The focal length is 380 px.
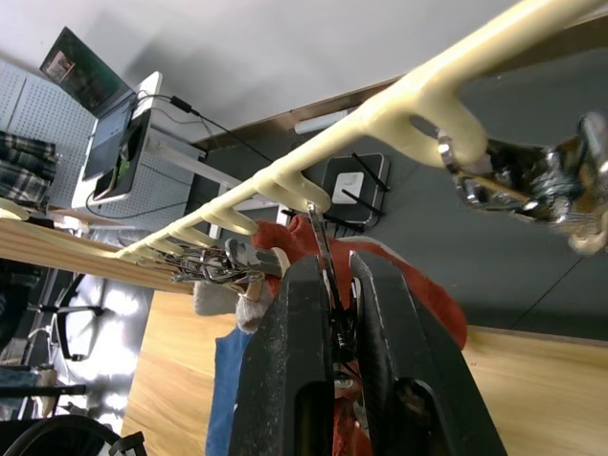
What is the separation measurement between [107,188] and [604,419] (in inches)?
47.17

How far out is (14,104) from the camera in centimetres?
141.5

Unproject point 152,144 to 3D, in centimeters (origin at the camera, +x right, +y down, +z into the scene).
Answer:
(-44.3, -24.5, 108.5)

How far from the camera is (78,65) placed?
1150mm

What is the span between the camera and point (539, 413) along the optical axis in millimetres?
240

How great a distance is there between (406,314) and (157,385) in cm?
61.3

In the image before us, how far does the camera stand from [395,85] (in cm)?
8.0

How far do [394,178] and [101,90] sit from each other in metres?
0.994

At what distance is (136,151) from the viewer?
1036 mm

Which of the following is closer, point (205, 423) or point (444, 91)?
point (444, 91)

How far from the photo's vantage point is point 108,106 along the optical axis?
1265 mm

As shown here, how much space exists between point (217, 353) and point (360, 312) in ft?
1.522

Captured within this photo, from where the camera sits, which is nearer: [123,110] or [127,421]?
[127,421]

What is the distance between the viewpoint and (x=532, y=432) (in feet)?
0.789

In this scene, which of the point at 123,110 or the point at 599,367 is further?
the point at 123,110

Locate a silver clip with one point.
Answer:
(323, 249)

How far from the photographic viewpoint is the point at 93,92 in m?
1.234

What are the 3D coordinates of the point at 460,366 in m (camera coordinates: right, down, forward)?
(0.027, 0.024, 0.063)
